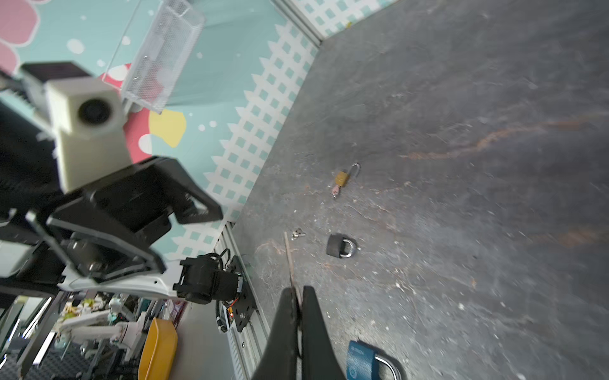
Which object lies further away from the lens, point (x=243, y=25) or point (x=379, y=190)? Point (x=243, y=25)
